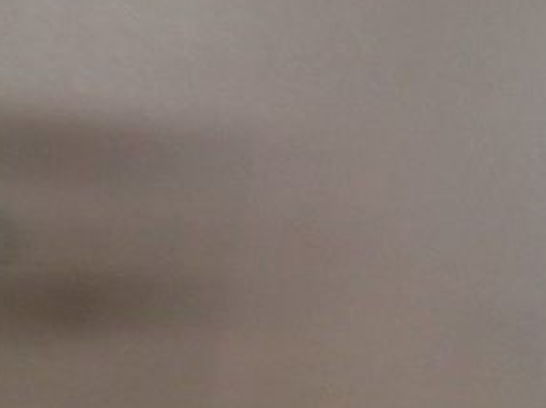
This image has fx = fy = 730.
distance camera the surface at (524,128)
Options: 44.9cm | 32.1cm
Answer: 44.9cm
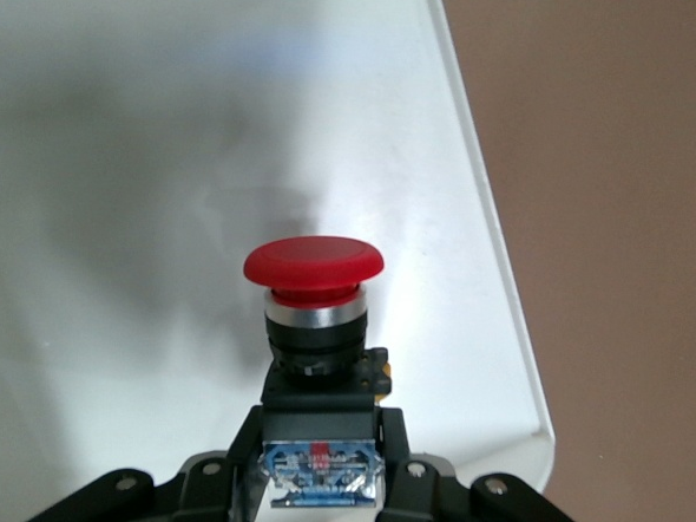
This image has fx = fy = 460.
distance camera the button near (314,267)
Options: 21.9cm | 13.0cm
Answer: 13.0cm
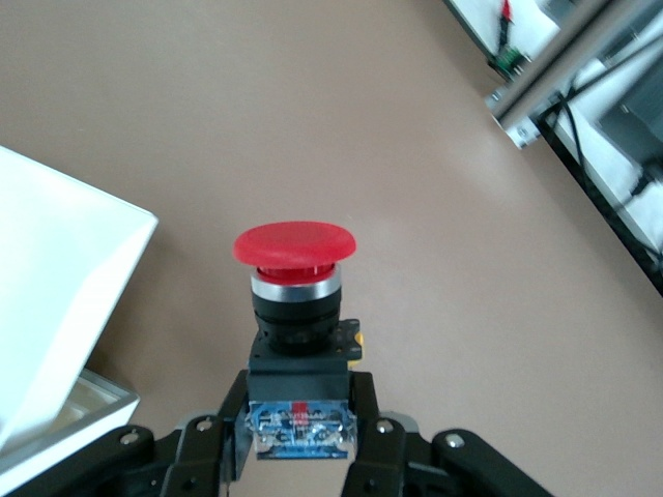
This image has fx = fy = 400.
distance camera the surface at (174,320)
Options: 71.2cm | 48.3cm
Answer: 48.3cm
